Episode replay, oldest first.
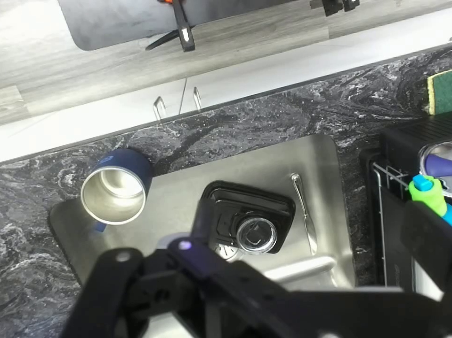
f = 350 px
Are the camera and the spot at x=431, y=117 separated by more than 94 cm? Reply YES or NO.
NO
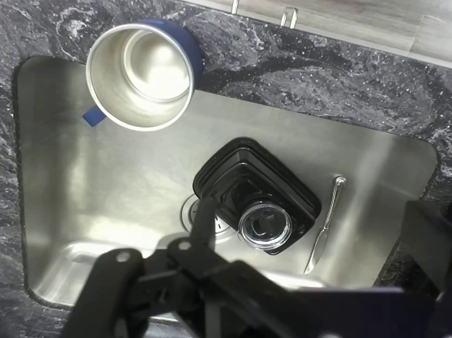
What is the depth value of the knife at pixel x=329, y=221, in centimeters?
62.4 cm
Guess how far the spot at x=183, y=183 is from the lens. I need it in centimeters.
61.4 cm
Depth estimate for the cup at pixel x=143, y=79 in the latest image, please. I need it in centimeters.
37.5 cm
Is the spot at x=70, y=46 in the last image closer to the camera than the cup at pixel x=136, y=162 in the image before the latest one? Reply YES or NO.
YES
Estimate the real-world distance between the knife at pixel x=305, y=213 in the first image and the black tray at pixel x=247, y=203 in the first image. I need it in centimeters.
15.5 cm
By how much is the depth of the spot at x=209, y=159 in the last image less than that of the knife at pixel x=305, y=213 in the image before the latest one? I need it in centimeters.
20.7 cm
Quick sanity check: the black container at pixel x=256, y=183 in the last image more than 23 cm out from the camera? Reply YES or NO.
YES
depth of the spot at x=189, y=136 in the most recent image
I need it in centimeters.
57.0 cm
